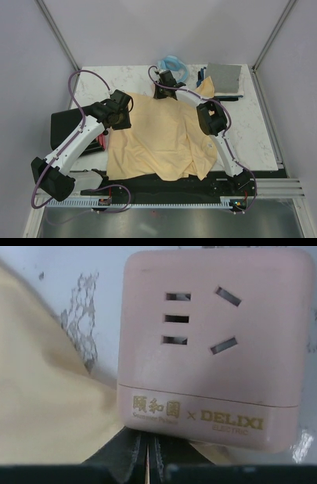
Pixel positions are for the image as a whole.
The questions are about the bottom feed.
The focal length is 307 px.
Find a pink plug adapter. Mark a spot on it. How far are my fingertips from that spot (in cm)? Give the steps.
Where the fingertips would meet: at (149, 410), depth: about 14.9 cm
Pink plug adapter: at (213, 343), depth: about 8.6 cm
Forward = object depth - fingertip depth = 8.6 - 14.9 = -6.3 cm
Right of the fingertips: about 1.9 cm
Down from the fingertips: about -2.7 cm
Distance = sqrt(forward^2 + right^2 + down^2) = sqrt((-6.3)^2 + 1.9^2 + (-2.7)^2) = 7.1 cm
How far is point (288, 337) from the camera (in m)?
0.079
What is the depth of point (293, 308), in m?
0.078
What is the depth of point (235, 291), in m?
0.083
